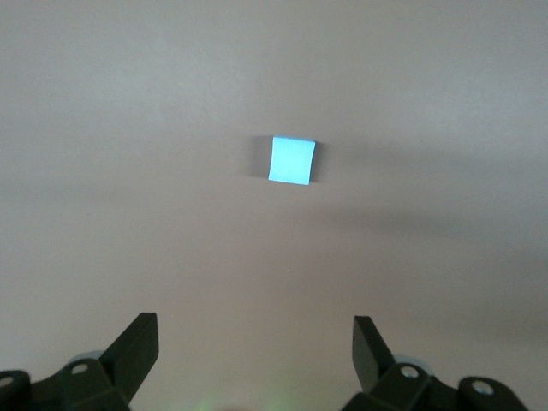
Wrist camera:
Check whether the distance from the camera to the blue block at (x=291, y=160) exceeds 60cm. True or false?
False.

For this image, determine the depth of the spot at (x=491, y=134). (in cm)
50.8cm.

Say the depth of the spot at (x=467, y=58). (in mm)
482mm.

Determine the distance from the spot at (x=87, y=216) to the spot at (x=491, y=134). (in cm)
66.9cm.

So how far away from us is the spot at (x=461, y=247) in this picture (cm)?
55.7cm.

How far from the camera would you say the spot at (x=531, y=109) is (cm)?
49.7cm.

